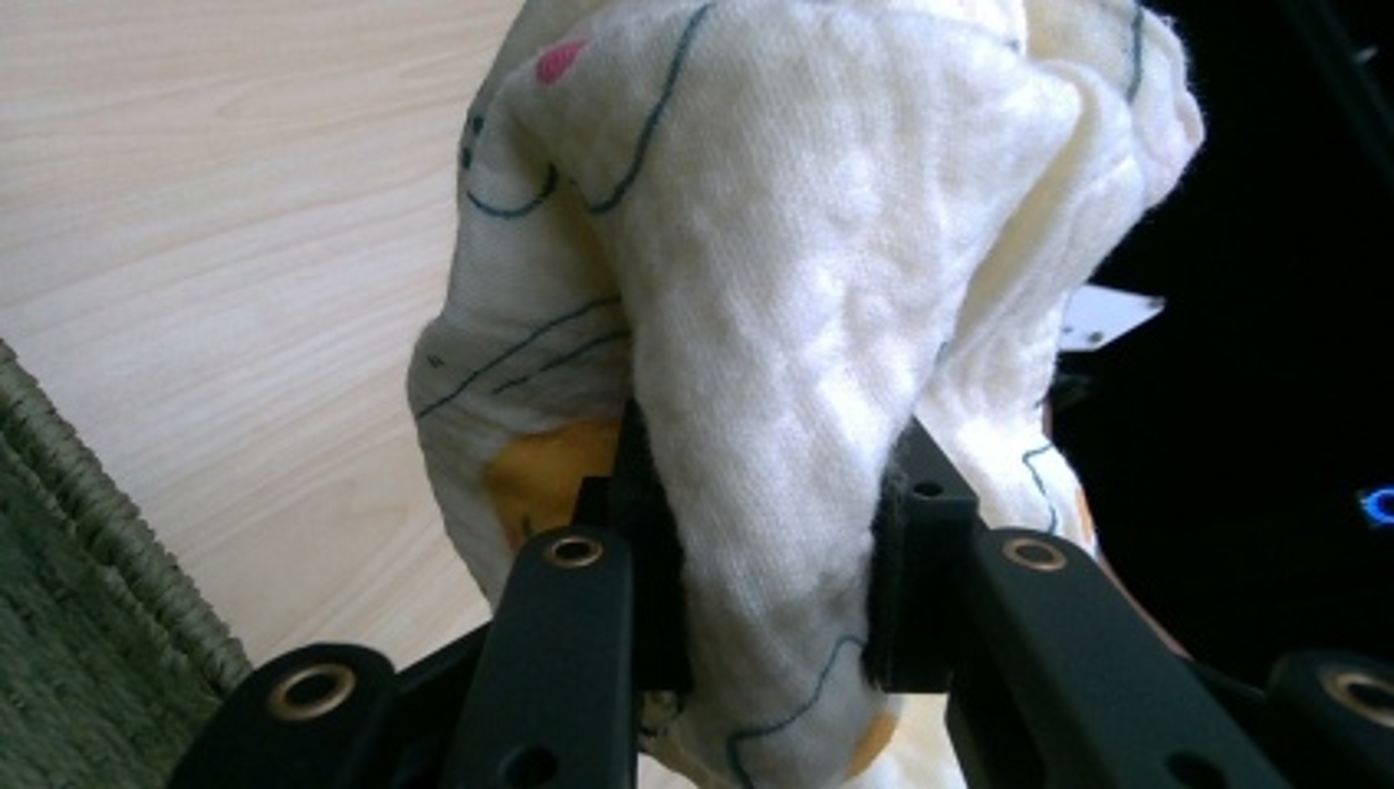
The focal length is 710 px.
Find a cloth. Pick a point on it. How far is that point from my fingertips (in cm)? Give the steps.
Where the fingertips would meet: at (761, 435), depth: about 11.2 cm
Cloth: at (800, 195), depth: about 6.9 cm
Forward = object depth - fingertip depth = 6.9 - 11.2 = -4.3 cm
Right of the fingertips: about 0.0 cm
Down from the fingertips: about -2.6 cm
Total distance = sqrt(forward^2 + right^2 + down^2) = sqrt((-4.3)^2 + 0.0^2 + (-2.6)^2) = 5.0 cm
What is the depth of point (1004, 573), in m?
0.069
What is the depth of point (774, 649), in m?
0.075
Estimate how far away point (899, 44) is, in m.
0.068
